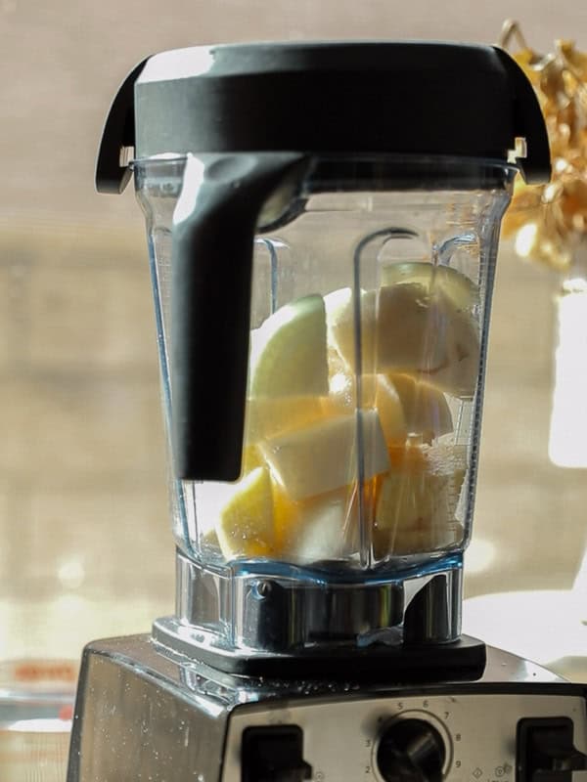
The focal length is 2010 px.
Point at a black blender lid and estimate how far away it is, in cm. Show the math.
Position in the image: (327, 105)
Edge pixels: (112, 108), (538, 105)
Apparent size = √((538 − 112)² + (108 − 105)²) = 426 px
True size ≈ 18.8 cm
Distance = focal length × true size / apparent size = 2010 × 18.8 / 426 = 88.7 cm
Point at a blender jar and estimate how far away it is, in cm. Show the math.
Position in the image: (322, 331)
Edge pixels: (307, 669), (332, 48)
Apparent size = √((332 − 307)² + (669 − 48)²) = 622 px
True size ≈ 28.8 cm
Distance = focal length × true size / apparent size = 2010 × 28.8 / 622 = 93.1 cm
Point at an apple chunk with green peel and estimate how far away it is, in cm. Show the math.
Position in the image: (408, 334)
Edge pixels: (326, 307), (478, 358)
Apparent size = √((478 − 326)² + (358 − 307)²) = 160 px
True size ≈ 7.5 cm
Distance = focal length × true size / apparent size = 2010 × 7.5 / 160 = 94.2 cm
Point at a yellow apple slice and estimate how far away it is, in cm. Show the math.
Position in the image: (326, 455)
Edge pixels: (271, 469), (384, 439)
Apparent size = √((384 − 271)² + (469 − 439)²) = 117 px
True size ≈ 5.4 cm
Distance = focal length × true size / apparent size = 2010 × 5.4 / 117 = 92.8 cm
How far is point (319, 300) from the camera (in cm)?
93.5
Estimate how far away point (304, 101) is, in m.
0.873
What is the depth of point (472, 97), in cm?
89.5
